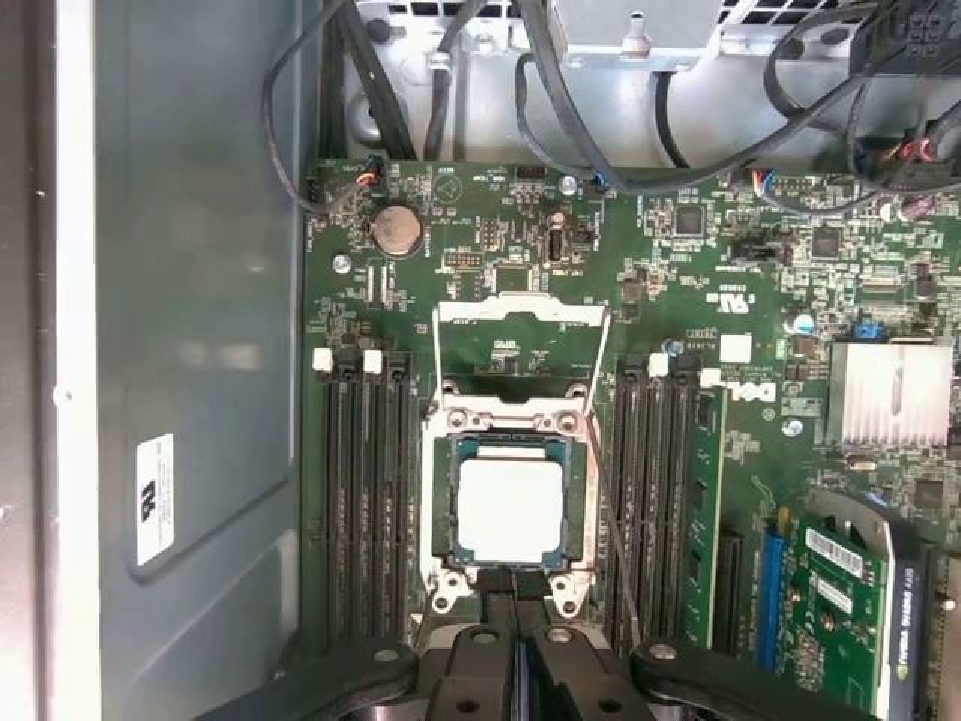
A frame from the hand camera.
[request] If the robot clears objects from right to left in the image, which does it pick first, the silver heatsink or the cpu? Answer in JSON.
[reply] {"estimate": "the silver heatsink"}
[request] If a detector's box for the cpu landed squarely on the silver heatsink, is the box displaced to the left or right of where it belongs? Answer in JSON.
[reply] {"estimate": "right"}
